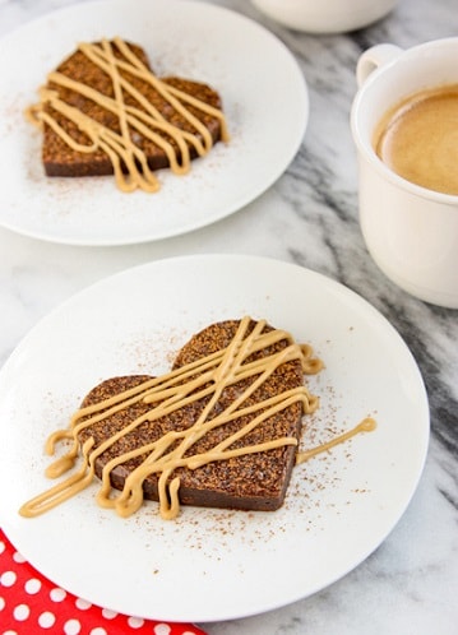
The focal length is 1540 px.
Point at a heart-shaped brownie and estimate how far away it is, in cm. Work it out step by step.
Pixel: (199, 425)
Edges: (31, 514), (319, 366)
Size in the image = √((319 - 31)² + (514 - 366)²) = 324 px
Real size ≈ 12.4 cm
Distance = focal length · real size / size in the image = 1540 · 12.4 / 324 = 58.9 cm
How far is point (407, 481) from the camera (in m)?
0.567
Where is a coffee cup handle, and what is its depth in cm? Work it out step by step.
Pixel: (375, 60)
Edges: (356, 74), (398, 46)
Size in the image = √((398 - 356)² + (74 - 46)²) = 50 px
Real size ≈ 2.0 cm
Distance = focal length · real size / size in the image = 1540 · 2.0 / 50 = 61.6 cm
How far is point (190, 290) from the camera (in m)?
0.641
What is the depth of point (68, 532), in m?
0.571
